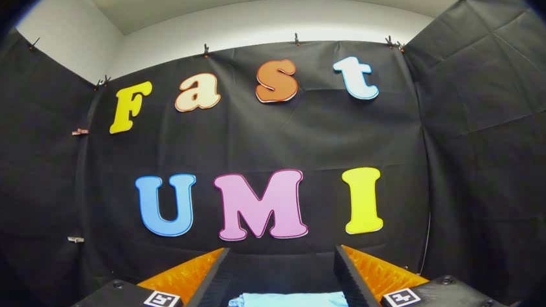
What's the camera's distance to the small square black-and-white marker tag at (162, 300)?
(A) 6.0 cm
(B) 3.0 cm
(A)
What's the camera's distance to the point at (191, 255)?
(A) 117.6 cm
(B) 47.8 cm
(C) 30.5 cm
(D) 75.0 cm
(D)
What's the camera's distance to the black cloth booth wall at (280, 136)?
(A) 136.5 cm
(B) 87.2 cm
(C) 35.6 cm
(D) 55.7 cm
(B)
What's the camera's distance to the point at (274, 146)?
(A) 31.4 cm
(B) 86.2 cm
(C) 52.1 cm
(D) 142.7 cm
(B)
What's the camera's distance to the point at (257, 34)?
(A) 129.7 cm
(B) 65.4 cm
(A)
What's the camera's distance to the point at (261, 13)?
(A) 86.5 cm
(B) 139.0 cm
(B)
